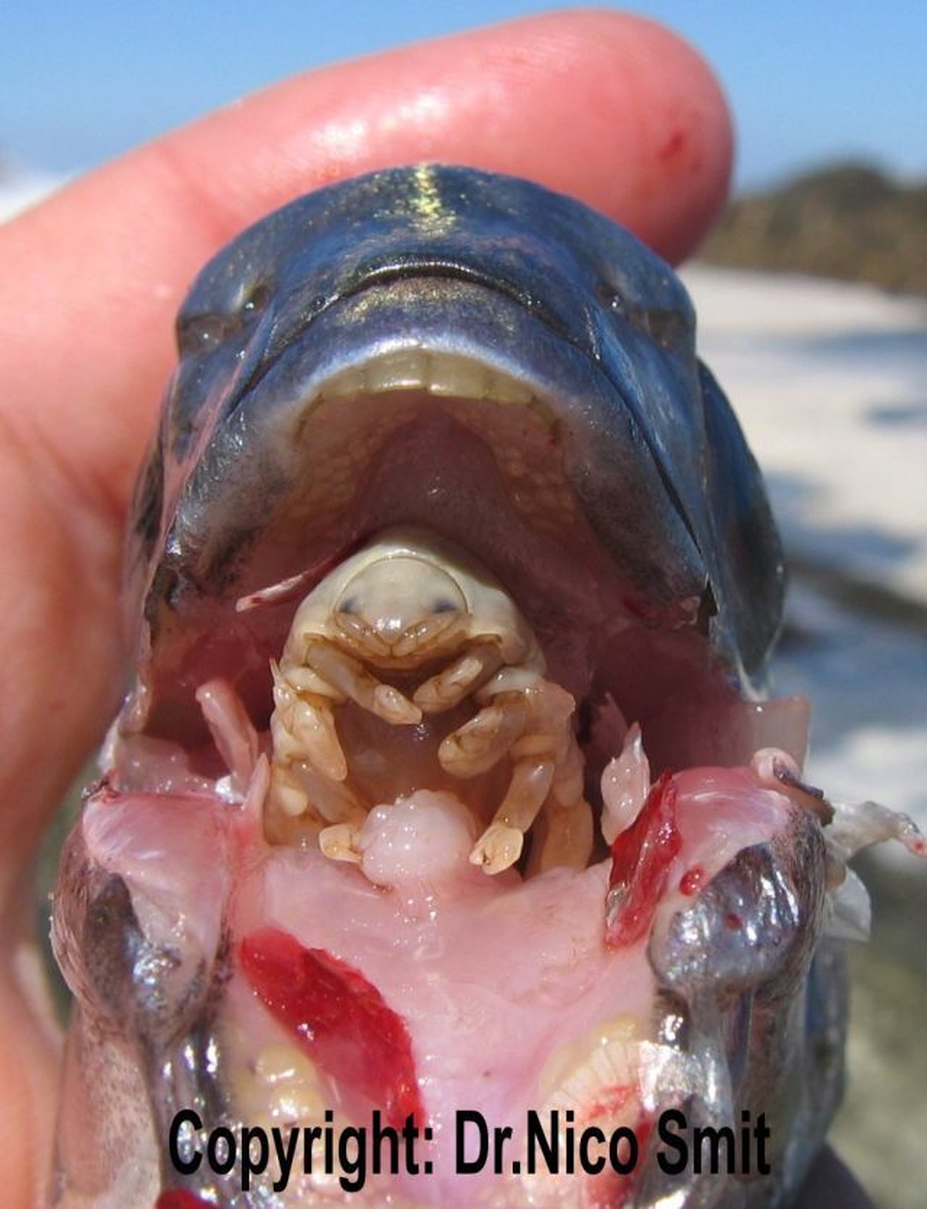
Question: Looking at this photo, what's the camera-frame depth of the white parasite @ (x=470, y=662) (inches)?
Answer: About 7 in

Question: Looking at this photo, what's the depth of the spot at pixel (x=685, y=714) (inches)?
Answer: About 7 in

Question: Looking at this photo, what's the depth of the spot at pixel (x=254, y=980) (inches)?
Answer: About 7 in

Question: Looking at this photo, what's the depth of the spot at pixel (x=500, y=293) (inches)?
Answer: About 7 in

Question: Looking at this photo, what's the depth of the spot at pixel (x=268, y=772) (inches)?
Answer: About 7 in

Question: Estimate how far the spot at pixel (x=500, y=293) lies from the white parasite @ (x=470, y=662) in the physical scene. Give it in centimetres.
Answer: About 3 cm

